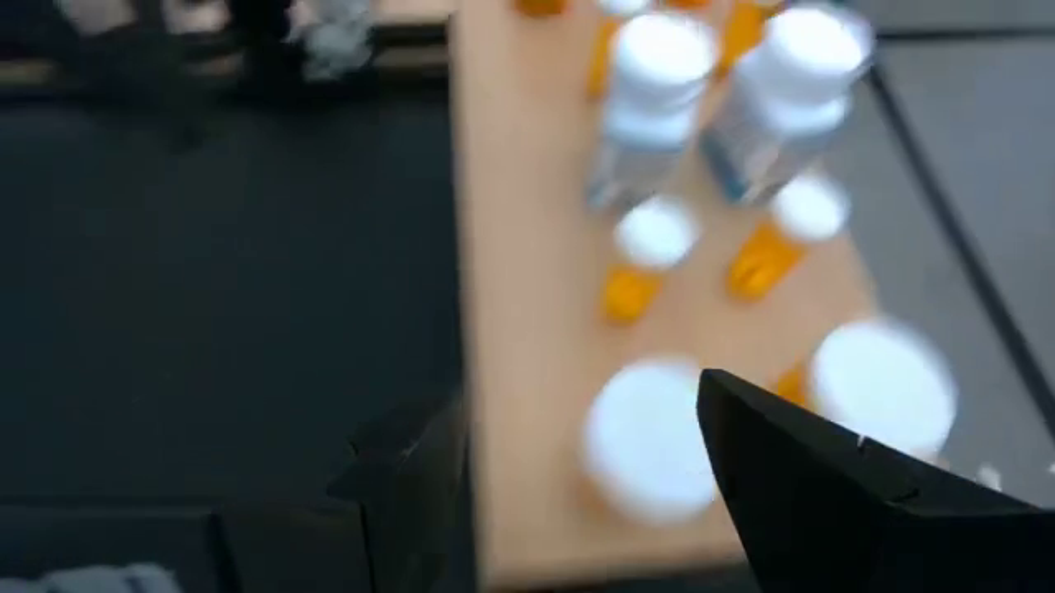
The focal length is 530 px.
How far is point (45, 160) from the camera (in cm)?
43.1
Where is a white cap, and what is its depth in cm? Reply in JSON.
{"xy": [881, 378], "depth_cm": 17.0}
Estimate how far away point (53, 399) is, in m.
0.355
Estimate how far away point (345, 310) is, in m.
0.395
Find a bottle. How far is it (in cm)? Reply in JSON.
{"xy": [665, 42], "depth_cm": 21.0}
